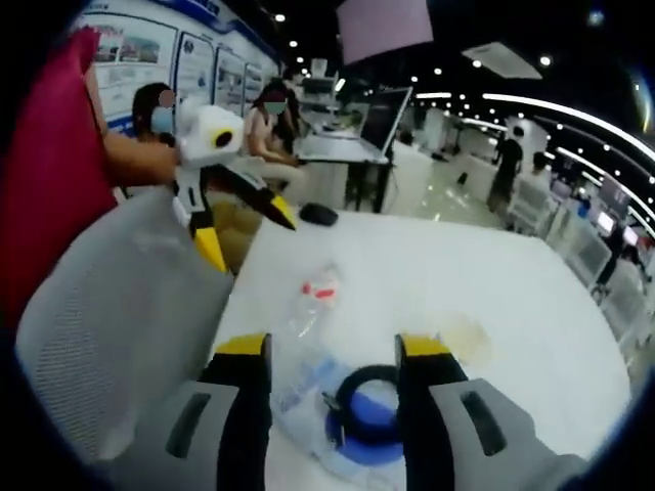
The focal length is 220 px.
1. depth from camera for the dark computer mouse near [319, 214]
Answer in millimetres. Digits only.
518
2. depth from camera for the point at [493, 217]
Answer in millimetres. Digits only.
2892
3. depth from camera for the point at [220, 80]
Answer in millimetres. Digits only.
1818
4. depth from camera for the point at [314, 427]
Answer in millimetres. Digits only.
162
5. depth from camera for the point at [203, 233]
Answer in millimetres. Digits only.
186
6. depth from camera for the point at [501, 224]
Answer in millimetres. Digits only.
2615
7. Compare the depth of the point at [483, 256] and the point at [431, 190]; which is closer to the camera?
point at [483, 256]
